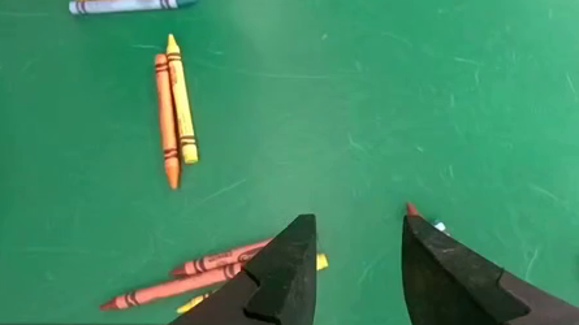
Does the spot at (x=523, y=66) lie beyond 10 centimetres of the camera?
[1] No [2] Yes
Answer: [2] Yes
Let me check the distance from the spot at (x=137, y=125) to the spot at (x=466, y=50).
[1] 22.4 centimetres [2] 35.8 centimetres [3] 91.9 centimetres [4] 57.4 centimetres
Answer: [1] 22.4 centimetres
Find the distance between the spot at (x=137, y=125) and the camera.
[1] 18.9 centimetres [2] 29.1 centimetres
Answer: [2] 29.1 centimetres
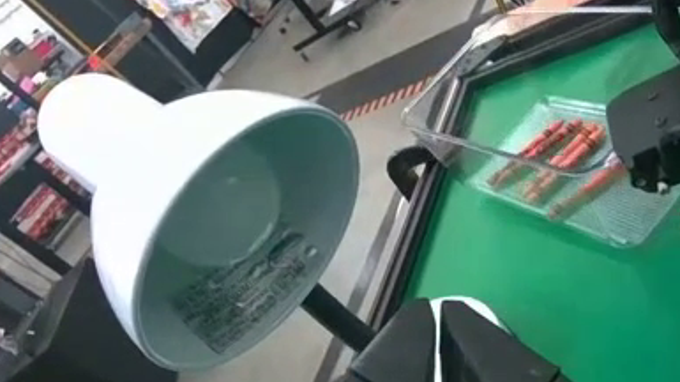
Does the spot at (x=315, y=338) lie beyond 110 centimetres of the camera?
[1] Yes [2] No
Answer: [1] Yes
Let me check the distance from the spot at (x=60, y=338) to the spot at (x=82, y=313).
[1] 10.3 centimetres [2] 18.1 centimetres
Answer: [2] 18.1 centimetres
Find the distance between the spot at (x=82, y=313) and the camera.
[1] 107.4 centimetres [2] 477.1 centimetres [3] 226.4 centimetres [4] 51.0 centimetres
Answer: [3] 226.4 centimetres
